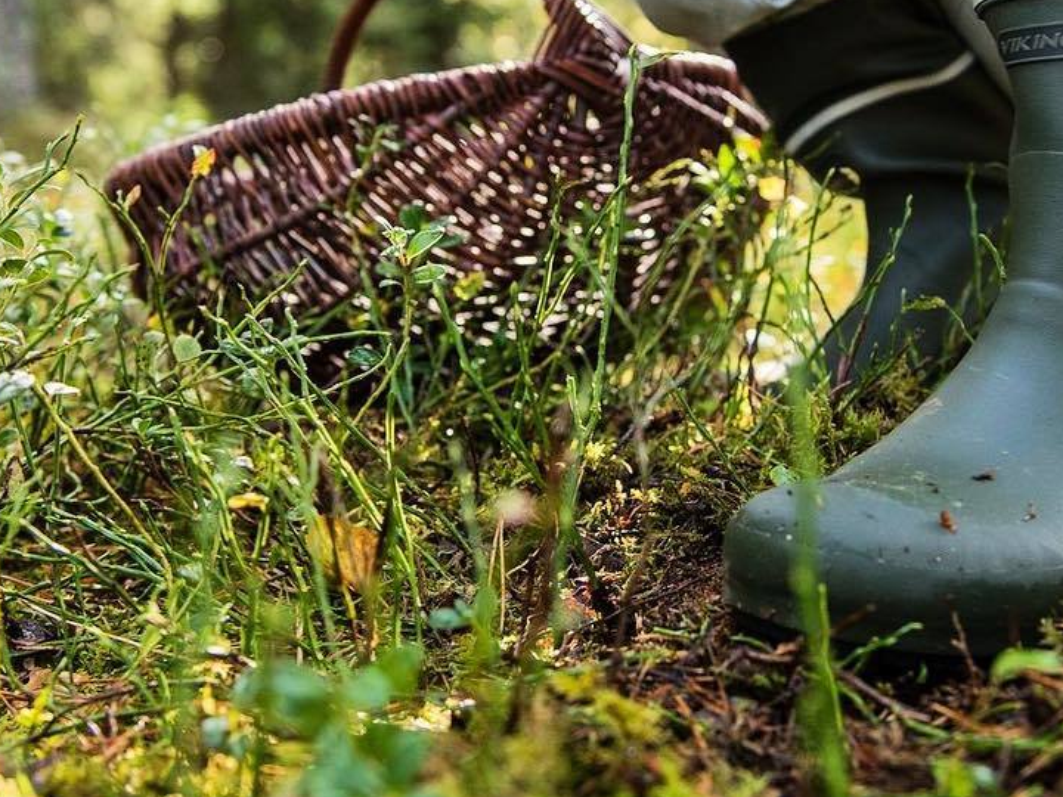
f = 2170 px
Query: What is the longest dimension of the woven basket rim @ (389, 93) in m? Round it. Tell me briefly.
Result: Around 0.4 m long.
